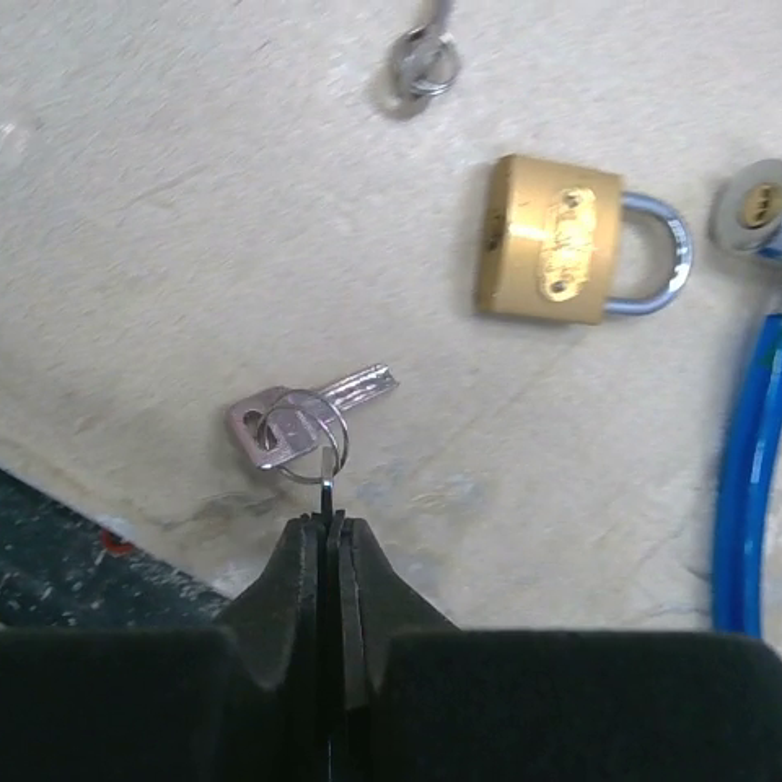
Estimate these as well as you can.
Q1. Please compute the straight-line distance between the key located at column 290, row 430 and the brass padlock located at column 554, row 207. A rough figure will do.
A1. 80 mm

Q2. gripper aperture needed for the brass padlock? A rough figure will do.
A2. 35 mm

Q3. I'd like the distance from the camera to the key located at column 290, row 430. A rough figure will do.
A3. 160 mm

